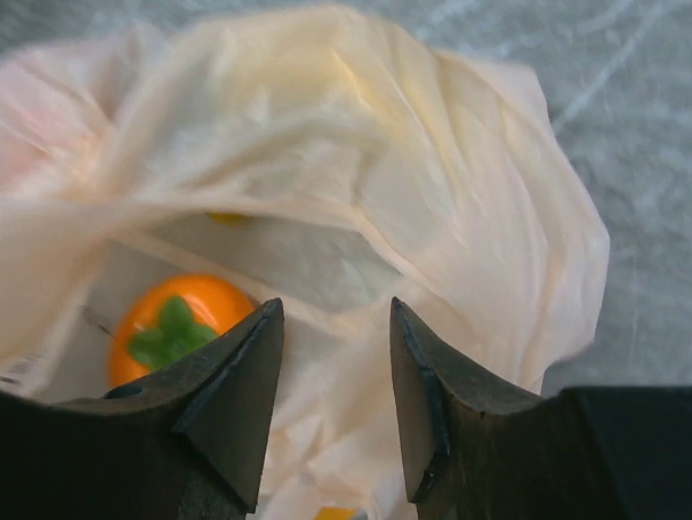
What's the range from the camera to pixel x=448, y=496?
Maybe 6.7 centimeters.
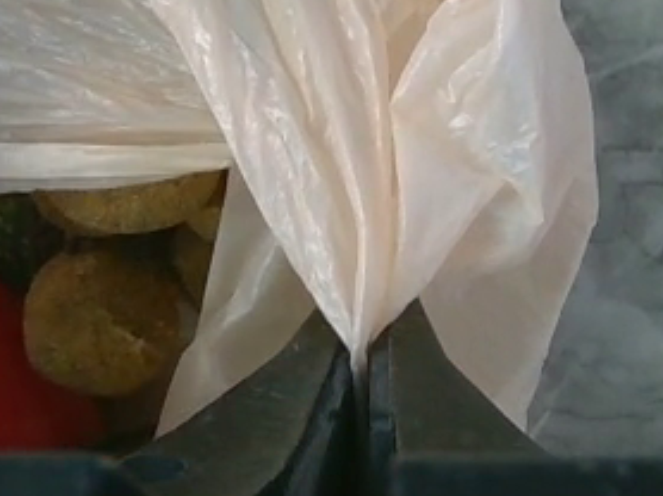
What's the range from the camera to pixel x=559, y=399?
Maybe 20.1 centimeters.
